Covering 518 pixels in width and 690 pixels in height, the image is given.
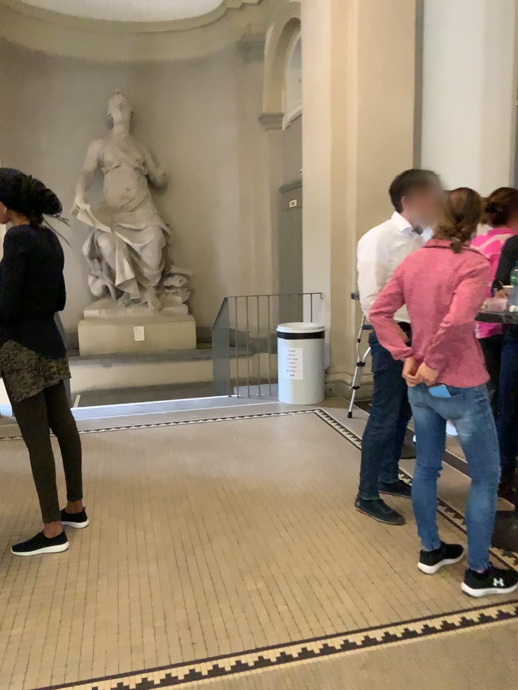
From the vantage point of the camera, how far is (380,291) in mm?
2441

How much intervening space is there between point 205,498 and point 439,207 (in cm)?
203

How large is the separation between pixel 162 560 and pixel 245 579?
16.7 inches

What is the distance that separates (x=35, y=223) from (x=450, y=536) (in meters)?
2.44

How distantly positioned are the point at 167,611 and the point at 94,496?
126 cm

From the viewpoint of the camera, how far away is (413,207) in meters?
2.48

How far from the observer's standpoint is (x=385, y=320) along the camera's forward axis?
2.43 m

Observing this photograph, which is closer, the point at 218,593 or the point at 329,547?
the point at 218,593

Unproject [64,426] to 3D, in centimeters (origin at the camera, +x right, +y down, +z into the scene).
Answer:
(-98, 42, 288)

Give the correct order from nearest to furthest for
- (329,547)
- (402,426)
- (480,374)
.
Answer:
(480,374) → (329,547) → (402,426)

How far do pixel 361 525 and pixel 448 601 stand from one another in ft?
2.27

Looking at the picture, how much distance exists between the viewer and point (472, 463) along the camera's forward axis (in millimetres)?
2340

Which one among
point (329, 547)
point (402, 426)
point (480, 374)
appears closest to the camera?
point (480, 374)

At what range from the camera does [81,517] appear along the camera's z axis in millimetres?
2836

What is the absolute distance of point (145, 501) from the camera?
129 inches

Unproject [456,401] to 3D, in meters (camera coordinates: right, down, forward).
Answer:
(0.79, 0.24, 2.31)

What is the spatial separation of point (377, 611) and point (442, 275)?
135cm

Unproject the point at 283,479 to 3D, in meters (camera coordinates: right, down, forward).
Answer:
(0.14, 0.85, 3.56)

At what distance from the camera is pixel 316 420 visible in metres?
4.71

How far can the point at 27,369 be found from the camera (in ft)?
8.52

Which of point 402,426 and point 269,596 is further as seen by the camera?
point 402,426

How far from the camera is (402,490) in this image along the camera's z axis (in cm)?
317
